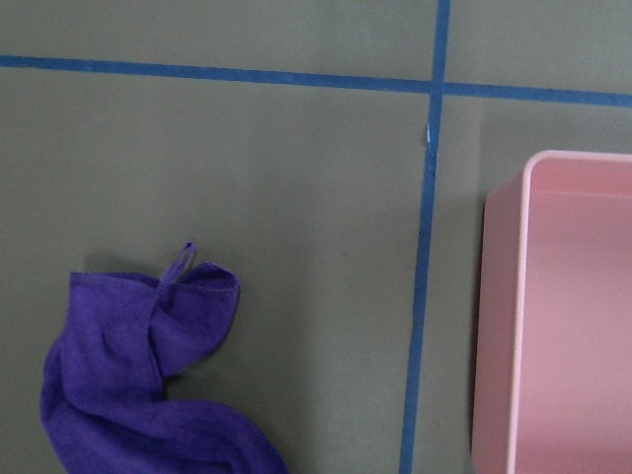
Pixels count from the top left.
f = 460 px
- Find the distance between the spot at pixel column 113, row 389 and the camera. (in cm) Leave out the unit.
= 36.4
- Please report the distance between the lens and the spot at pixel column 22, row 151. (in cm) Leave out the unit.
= 38.7
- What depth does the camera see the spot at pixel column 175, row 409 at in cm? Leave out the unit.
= 36.0
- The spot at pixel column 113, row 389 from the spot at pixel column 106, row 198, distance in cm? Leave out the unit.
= 15.6
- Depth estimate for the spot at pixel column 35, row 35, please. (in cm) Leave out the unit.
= 38.6
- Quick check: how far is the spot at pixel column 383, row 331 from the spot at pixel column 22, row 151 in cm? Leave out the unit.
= 34.0
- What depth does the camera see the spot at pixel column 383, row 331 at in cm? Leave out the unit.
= 36.9
